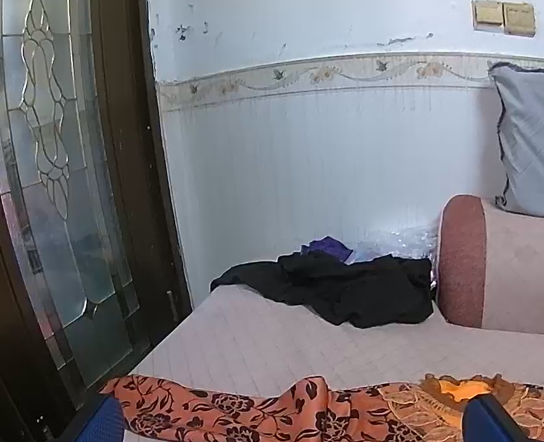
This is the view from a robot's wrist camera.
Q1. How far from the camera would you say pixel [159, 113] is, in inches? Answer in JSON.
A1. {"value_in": 46.9}

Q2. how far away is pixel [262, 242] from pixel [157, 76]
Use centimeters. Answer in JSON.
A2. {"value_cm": 64.1}

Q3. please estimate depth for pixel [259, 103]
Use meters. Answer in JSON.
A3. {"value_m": 1.168}

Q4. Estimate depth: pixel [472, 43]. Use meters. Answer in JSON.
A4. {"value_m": 0.880}

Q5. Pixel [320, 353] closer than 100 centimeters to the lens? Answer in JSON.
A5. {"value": true}

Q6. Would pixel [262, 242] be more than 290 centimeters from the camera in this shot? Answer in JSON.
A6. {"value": false}

